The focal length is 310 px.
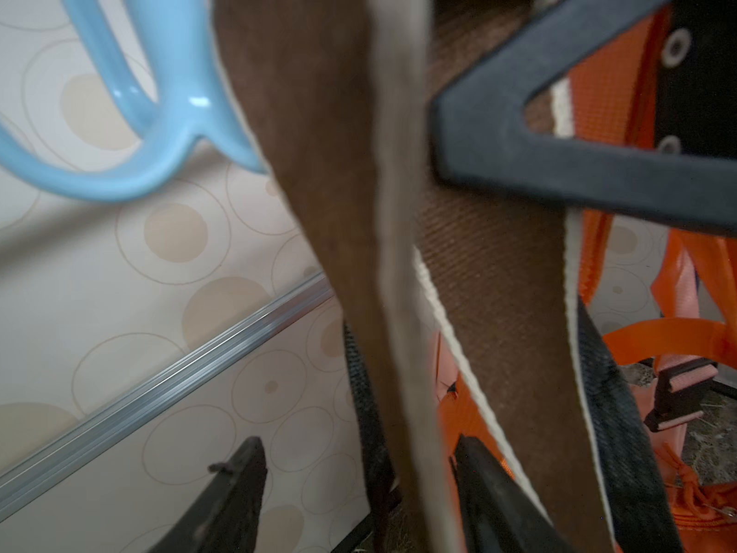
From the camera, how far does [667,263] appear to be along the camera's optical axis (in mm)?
205

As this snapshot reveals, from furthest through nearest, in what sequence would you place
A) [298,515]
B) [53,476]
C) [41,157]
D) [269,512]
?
[298,515] → [269,512] → [53,476] → [41,157]

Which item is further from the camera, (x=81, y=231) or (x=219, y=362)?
(x=219, y=362)

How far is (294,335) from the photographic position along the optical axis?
423 mm

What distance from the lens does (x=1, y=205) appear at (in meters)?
0.247

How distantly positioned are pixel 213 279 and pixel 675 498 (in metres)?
0.457

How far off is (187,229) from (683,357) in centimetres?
44.9

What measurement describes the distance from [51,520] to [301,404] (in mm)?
281

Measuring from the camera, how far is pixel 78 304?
289 millimetres

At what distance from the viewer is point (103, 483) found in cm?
33.7

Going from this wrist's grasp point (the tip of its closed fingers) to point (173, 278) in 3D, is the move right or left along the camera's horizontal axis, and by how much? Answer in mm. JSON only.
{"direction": "left", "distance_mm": 207}

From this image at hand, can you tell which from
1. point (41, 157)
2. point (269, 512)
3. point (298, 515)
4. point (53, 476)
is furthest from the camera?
point (298, 515)

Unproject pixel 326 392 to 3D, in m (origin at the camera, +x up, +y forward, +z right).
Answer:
(-0.168, 0.477, -0.066)

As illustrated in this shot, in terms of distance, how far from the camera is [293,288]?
39.9 centimetres

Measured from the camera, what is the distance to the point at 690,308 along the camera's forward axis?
20.2 centimetres

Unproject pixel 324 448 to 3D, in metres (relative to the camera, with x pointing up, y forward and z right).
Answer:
(-0.260, 0.500, -0.071)

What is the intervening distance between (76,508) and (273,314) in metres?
0.284

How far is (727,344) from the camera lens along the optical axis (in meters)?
0.179

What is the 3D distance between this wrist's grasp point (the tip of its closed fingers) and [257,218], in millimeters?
313

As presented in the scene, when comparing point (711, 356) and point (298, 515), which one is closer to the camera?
point (711, 356)

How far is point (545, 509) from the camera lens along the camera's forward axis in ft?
0.237

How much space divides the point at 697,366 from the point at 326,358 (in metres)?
0.385

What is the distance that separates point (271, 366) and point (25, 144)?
312 mm

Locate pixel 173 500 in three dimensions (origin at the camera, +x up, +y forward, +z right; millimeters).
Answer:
(-266, 387, -247)

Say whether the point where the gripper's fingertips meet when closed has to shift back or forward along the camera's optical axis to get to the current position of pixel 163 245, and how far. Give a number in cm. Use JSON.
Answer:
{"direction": "forward", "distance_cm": 21.8}

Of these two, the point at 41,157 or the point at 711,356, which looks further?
the point at 41,157

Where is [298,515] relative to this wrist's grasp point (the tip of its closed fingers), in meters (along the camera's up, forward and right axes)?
(-0.313, 0.405, -0.112)
